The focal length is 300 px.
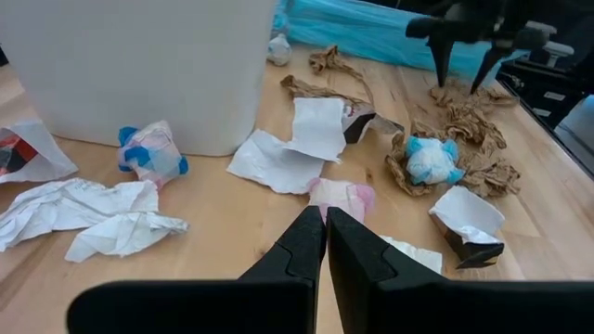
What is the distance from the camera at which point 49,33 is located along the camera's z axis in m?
0.199

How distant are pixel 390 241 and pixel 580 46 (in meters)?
0.799

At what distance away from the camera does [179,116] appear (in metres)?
0.247

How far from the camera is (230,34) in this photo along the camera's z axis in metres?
0.207

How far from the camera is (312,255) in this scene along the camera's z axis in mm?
69

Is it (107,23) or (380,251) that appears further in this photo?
(107,23)

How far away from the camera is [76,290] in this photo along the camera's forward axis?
0.571 ft

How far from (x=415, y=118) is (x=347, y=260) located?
0.387m

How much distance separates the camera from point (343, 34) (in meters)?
0.554

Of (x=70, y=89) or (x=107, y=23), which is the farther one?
(x=70, y=89)

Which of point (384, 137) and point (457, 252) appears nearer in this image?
point (457, 252)

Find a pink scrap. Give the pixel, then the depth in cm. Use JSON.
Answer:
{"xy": [343, 197], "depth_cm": 23.5}

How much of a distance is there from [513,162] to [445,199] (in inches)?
6.88

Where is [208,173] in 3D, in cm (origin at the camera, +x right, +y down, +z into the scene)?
(-8.0, 0.2, 26.4)

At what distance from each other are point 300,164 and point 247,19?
0.131m

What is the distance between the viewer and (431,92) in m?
0.501

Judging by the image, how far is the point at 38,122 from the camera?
226 millimetres

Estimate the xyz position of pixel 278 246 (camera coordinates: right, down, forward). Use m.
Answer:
(-0.005, 0.019, 0.073)
